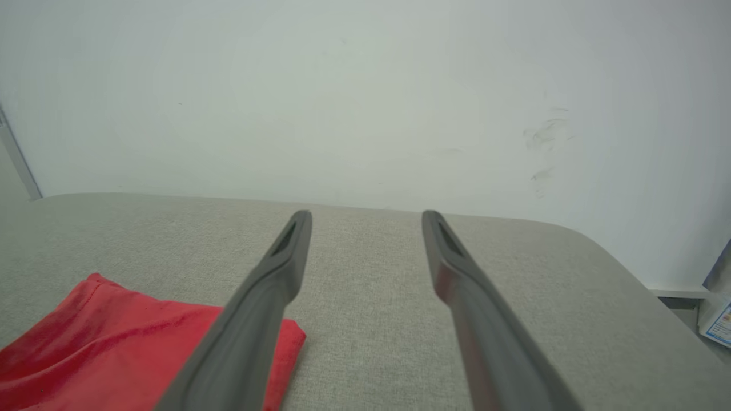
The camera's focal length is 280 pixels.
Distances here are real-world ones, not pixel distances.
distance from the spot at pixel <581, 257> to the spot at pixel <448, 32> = 462 millimetres
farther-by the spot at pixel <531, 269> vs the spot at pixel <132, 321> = 112 millimetres
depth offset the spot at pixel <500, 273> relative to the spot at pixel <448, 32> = -209 millimetres
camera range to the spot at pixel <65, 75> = 689 millimetres
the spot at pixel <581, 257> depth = 379 millimetres
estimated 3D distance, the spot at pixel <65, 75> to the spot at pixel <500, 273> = 1092 millimetres
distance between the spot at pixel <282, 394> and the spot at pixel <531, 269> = 310 millimetres
